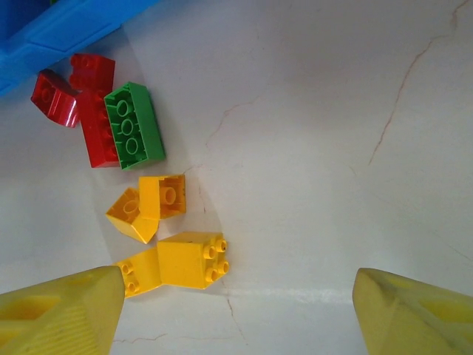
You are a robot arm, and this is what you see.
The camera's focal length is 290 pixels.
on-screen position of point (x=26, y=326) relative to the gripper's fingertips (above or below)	below
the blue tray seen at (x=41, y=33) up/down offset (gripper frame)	0.07 m up
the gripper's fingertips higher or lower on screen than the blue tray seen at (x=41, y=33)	lower
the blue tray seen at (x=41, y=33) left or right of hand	left
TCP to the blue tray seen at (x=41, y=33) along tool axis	0.18 m
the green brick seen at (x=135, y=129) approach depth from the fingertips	0.15 m
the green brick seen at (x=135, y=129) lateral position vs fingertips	0.08 m to the left
